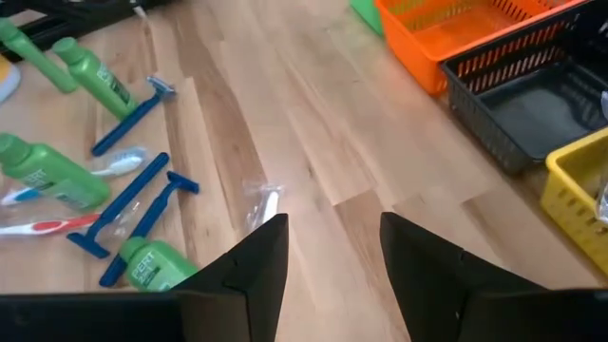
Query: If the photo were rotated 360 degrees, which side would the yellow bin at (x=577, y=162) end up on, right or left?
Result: Right
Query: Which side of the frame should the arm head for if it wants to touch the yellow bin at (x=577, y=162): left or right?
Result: Right
